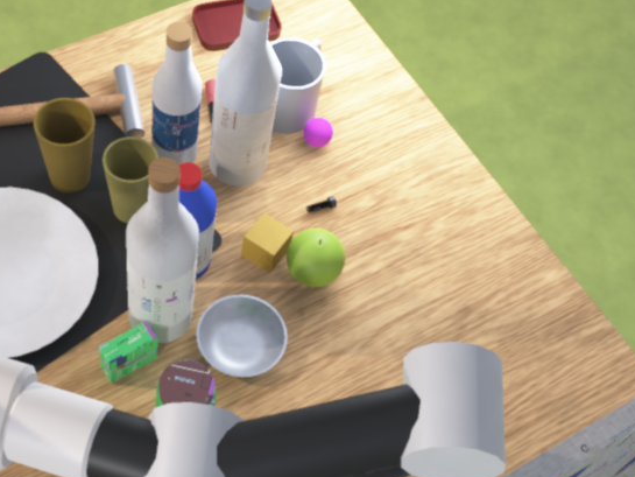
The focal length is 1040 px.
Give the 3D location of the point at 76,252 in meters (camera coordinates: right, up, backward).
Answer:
(-0.293, -0.017, -1.256)

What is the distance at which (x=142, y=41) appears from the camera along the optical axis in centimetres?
146.3

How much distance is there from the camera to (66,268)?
1.249 m

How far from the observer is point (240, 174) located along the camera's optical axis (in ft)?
4.379

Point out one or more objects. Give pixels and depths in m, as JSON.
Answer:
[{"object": "ball", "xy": [318, 132], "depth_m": 1.376}, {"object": "bottle", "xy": [245, 98], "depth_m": 1.205}, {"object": "mug", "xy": [297, 72], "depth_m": 1.428}]

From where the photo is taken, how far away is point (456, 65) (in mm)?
2339

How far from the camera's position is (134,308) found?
117.6 centimetres

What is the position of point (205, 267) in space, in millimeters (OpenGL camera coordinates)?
(-137, -36, -1270)

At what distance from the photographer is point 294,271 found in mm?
1259

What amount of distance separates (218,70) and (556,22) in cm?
143.9

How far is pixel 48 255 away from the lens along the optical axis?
1.259 metres

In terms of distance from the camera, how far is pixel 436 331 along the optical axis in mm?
1286
